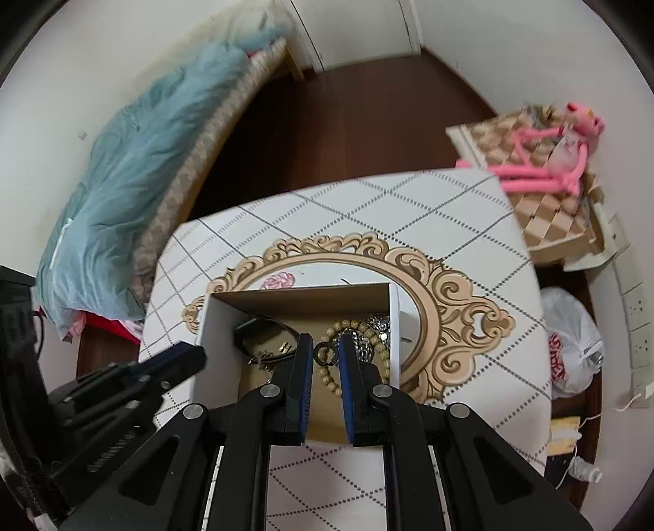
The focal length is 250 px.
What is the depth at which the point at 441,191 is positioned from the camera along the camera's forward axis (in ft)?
0.896

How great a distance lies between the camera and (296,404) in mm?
73

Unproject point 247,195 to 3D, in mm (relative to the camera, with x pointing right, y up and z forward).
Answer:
(-370, 390, 1111)

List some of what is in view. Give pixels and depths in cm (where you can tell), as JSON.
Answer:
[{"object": "bead bracelet", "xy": [353, 326]}, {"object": "plastic bag", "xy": [572, 347]}, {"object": "black strap", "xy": [261, 326], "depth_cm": 25.2}]

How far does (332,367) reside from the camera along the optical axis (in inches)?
9.16

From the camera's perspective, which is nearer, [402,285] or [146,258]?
[402,285]

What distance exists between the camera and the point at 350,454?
19.2cm

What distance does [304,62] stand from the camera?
154.5 cm

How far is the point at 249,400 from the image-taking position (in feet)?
0.232

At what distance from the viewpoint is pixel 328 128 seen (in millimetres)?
1152

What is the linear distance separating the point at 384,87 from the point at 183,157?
1301mm

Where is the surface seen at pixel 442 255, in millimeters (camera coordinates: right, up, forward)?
(122, 23, 242)

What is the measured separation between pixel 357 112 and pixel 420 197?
3.862 feet

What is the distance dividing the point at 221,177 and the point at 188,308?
1.190 m

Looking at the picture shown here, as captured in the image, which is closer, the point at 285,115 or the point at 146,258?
the point at 146,258

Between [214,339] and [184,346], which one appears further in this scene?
[214,339]

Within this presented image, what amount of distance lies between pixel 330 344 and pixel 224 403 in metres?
0.131

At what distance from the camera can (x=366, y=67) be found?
1429 millimetres
